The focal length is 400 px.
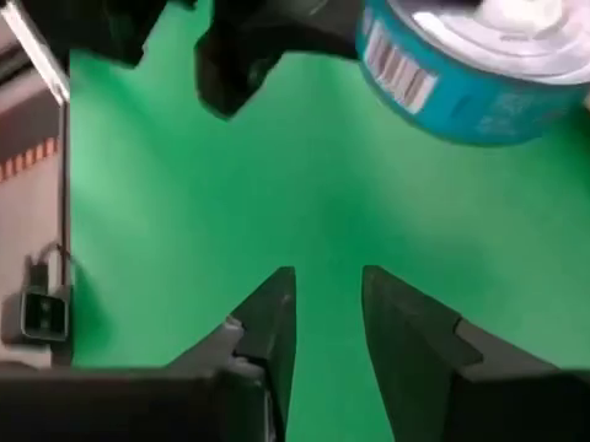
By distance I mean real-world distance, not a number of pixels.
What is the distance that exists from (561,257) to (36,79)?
0.79 m

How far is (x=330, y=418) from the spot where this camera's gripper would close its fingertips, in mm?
205

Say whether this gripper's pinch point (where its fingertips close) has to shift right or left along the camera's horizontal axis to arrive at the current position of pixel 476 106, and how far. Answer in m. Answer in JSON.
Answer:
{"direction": "right", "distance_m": 0.048}

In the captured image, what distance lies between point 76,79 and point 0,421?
2.085 ft

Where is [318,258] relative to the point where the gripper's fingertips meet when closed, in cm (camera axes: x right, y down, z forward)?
(1.1, 1.2, 21.7)

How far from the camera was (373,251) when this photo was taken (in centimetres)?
31.4

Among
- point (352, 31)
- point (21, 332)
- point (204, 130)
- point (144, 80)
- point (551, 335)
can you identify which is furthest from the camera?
point (144, 80)

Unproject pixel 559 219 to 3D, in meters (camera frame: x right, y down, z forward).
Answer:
(0.184, -0.001, 0.281)

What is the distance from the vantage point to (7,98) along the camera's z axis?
692 mm

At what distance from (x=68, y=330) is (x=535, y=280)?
387 millimetres

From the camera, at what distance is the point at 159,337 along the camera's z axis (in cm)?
34.4

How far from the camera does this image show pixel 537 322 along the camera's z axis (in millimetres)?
260

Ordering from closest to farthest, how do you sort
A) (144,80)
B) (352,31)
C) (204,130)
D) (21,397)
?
1. (21,397)
2. (352,31)
3. (204,130)
4. (144,80)

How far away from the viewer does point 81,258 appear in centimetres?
41.0

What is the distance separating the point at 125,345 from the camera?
13.79 inches

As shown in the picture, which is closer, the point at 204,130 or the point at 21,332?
the point at 21,332

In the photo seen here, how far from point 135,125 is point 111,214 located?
0.12m

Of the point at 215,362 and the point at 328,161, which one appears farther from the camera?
the point at 328,161

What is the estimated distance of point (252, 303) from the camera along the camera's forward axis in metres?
0.08

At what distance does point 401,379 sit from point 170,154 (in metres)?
0.40

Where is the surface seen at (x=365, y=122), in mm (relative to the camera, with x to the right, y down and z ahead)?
(64, -90, 366)

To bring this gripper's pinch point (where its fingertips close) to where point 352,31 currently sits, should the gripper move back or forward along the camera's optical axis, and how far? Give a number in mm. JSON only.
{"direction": "forward", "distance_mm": 53}

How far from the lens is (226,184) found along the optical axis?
0.39 metres

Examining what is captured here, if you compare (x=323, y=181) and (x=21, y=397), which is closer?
(x=21, y=397)

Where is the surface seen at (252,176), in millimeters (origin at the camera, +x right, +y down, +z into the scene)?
(-41, -43, 383)

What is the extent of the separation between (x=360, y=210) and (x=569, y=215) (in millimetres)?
146

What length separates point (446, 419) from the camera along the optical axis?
0.203 ft
